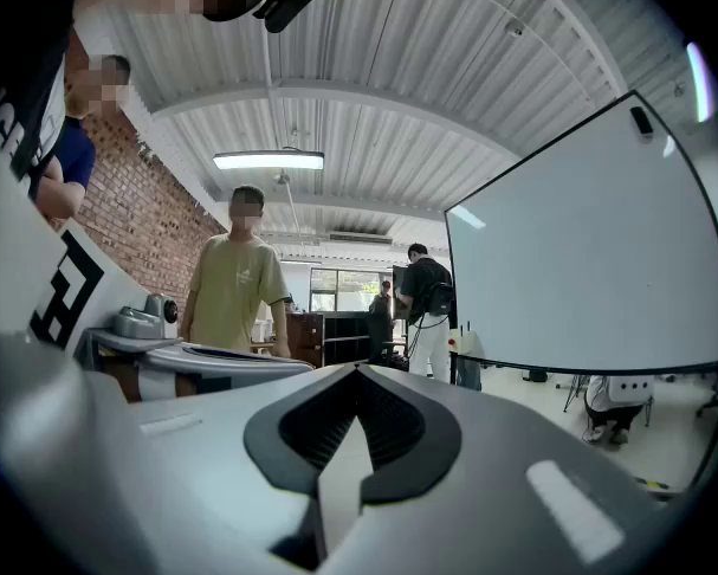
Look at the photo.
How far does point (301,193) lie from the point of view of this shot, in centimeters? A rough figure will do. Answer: Close to 250 cm.
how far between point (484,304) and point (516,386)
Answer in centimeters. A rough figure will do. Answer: I get 186 cm.
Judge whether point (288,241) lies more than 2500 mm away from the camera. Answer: yep
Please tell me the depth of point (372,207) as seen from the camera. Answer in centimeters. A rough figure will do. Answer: Close to 270 cm.
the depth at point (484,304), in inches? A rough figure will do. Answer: It's roughly 30 in from the lens.
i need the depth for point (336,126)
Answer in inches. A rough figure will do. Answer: 56 in.
